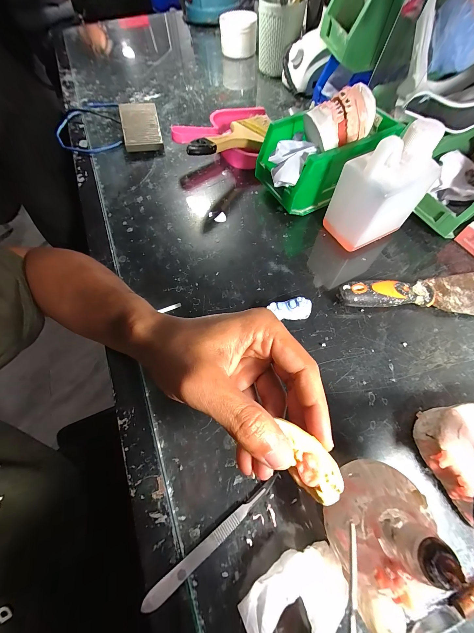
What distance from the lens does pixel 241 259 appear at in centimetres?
33.5

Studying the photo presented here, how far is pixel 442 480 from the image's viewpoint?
21.1 centimetres

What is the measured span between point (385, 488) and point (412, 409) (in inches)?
4.37

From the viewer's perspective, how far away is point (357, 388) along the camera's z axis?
0.25 m

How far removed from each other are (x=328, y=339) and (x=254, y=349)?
15.6 cm

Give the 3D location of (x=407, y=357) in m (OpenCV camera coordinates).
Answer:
(0.193, 0.047, 0.266)

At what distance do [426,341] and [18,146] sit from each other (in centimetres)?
147.3

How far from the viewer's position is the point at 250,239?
13.78 inches

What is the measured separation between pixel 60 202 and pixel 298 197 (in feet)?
4.29

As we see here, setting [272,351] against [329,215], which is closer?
[272,351]

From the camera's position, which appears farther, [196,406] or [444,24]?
[444,24]

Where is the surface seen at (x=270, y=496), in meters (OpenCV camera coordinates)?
(0.030, 0.163, 0.214)

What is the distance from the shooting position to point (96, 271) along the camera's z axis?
0.780 feet

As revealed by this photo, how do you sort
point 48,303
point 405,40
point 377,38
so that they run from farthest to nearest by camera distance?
point 377,38
point 405,40
point 48,303

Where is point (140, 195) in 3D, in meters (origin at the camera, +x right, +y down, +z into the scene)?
(-0.161, -0.203, 0.395)

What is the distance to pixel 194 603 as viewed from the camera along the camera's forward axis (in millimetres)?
187

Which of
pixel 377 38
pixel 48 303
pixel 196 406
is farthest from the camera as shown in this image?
pixel 377 38

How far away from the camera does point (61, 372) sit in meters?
1.04

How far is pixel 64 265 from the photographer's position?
0.24 m

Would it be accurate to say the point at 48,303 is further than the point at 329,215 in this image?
No

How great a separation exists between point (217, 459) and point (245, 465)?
95 millimetres

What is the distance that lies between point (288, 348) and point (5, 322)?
278 millimetres

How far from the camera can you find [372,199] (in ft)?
0.87
